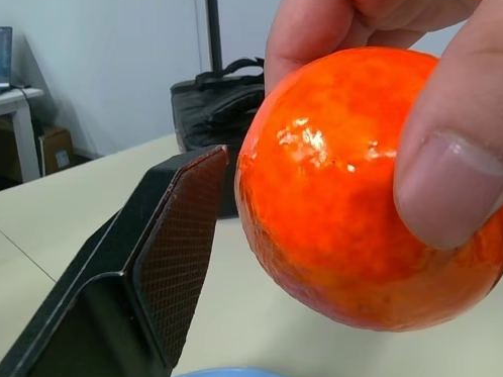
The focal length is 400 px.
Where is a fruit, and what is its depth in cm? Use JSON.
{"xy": [324, 228], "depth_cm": 7.5}
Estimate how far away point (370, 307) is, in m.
0.078
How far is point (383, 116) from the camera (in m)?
0.077
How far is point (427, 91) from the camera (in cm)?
6.9
